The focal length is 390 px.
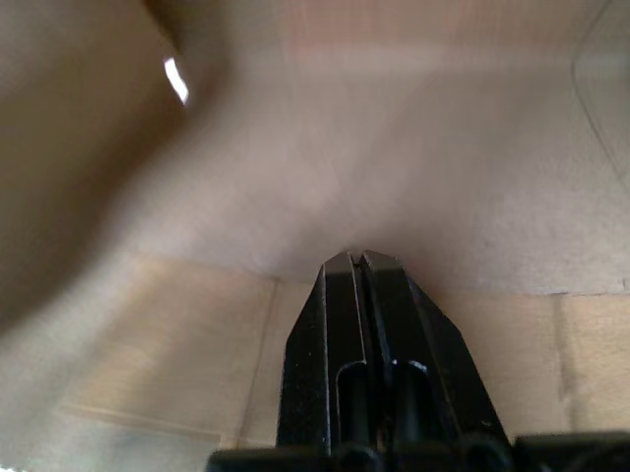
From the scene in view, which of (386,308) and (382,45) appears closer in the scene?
(386,308)

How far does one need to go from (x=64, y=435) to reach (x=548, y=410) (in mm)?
110

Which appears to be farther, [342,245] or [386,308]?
[342,245]

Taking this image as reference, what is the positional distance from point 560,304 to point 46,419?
0.13 meters

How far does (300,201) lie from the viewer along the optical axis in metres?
0.12

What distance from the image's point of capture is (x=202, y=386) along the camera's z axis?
3.68 inches

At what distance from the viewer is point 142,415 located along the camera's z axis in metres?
0.09

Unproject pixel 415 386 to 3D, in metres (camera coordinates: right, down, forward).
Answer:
(0.017, 0.024, 0.063)

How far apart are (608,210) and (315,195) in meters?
0.08

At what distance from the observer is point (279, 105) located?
132 mm

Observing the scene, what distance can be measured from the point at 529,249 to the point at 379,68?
0.241ft

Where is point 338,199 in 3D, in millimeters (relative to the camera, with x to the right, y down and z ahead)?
(9, -11, 118)

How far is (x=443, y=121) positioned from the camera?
124 mm

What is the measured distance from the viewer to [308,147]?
0.408 feet

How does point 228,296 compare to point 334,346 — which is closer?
point 334,346

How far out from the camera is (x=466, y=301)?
0.336ft

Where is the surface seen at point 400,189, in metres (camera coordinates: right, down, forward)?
(0.028, -0.014, 0.119)

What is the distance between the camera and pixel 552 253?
0.10 m

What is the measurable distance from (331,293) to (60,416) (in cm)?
7.1

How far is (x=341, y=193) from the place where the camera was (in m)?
0.12

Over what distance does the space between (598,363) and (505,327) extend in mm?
21
